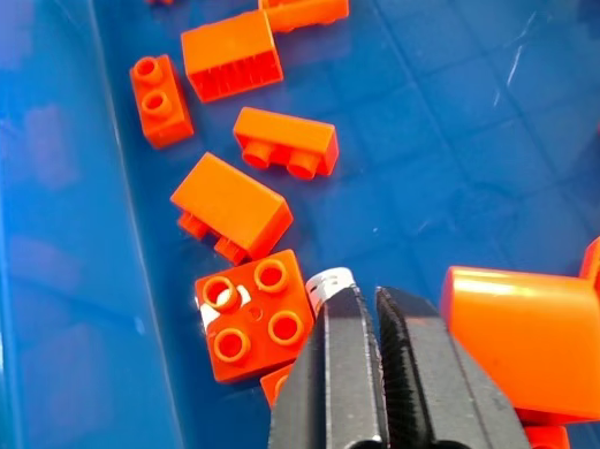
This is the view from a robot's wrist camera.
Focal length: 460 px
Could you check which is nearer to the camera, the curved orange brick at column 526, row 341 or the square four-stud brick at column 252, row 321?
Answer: curved orange brick
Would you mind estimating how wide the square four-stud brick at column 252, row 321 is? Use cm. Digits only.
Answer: 3.0
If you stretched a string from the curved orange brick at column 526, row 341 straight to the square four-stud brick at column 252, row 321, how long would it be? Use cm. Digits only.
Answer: 7.0
